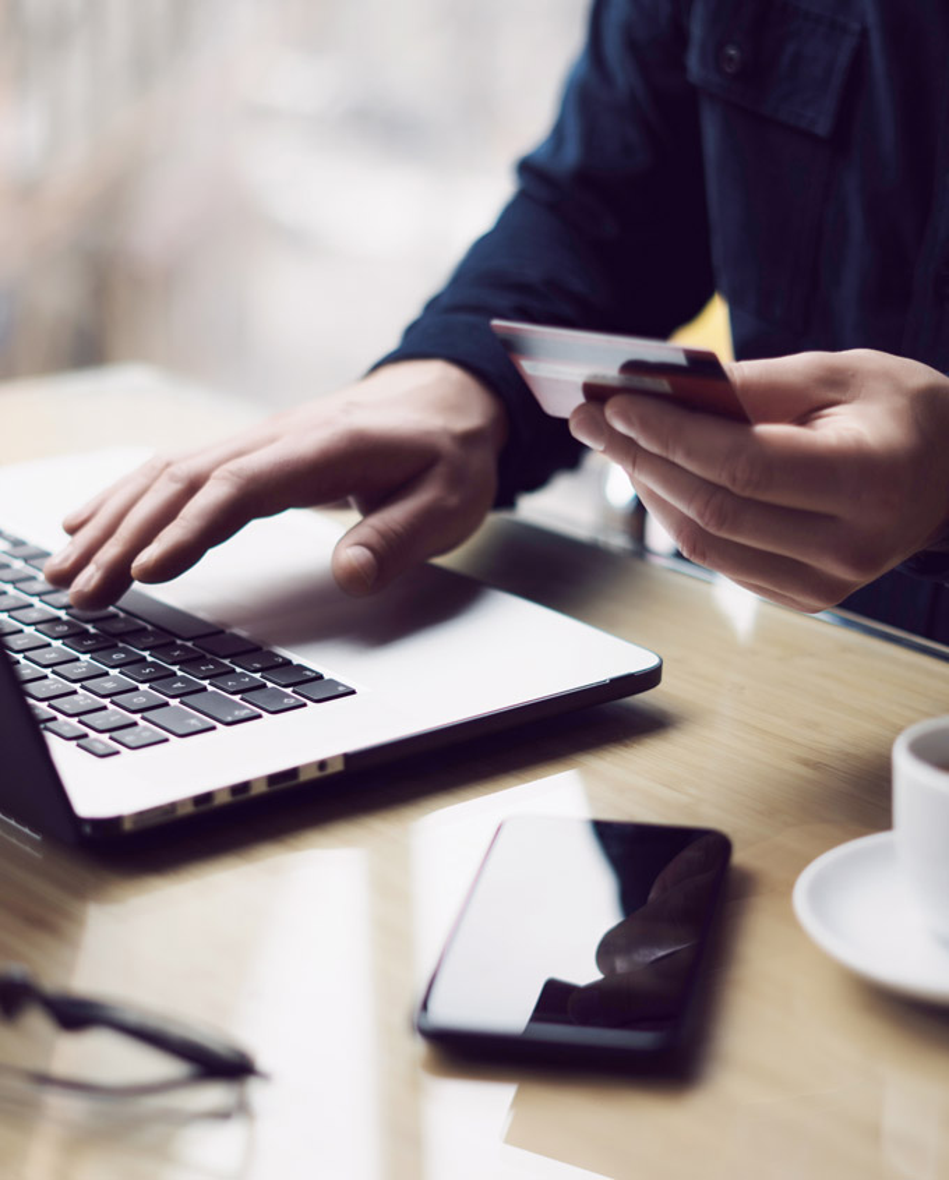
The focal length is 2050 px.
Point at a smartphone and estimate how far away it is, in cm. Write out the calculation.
Location: (581, 944)
Edge pixels: (422, 1034), (729, 861)
Size in the image = √((729 − 422)² + (1034 − 861)²) = 352 px
True size ≈ 10.0 cm
Distance from the camera = focal length × true size ÷ size in the image = 2050 × 10.0 ÷ 352 = 58.2 cm
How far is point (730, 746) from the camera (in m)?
0.72
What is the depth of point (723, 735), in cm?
73.0
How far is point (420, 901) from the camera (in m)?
0.62
